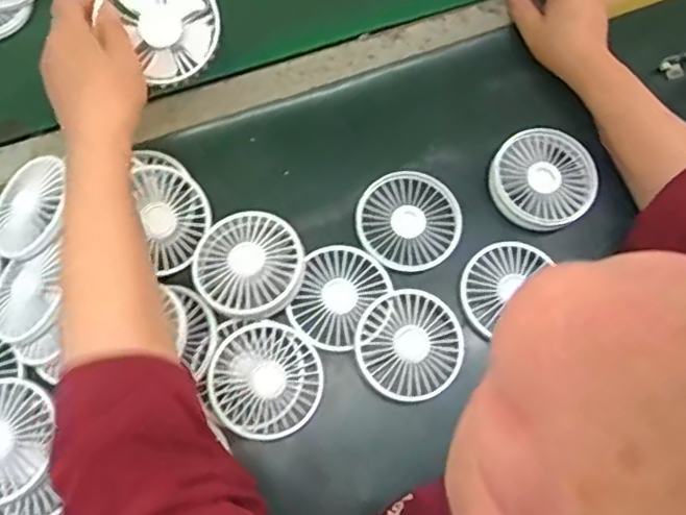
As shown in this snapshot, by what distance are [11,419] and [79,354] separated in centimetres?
14.9

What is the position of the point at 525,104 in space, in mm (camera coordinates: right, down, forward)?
(170, -142, 582)

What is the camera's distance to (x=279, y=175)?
55.8cm

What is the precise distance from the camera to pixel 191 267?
1.670ft

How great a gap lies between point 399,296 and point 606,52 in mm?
291

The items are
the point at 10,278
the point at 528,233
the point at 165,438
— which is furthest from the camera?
the point at 528,233

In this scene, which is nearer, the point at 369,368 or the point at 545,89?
the point at 369,368

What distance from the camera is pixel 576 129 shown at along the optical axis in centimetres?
56.1

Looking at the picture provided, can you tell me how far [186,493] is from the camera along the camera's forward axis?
0.321 meters

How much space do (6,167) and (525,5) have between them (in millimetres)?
496

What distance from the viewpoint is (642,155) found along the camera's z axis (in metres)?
0.544

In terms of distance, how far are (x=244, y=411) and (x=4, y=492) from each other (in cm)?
17.5

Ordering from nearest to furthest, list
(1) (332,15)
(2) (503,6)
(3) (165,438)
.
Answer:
1. (3) (165,438)
2. (2) (503,6)
3. (1) (332,15)

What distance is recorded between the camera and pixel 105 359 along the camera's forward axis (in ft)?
1.191

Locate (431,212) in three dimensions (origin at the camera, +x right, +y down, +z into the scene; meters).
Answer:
(0.078, -0.040, 0.552)

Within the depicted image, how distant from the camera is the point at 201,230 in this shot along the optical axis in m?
0.526

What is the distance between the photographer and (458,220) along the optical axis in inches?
21.45

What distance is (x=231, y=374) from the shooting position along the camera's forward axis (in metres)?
0.481

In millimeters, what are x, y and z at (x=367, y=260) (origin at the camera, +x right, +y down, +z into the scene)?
(21, 2, 530)

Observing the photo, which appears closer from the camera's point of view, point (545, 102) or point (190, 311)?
point (190, 311)

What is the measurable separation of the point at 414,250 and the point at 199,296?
0.183m

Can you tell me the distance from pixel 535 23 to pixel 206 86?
310 millimetres

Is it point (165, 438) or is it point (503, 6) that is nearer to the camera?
point (165, 438)
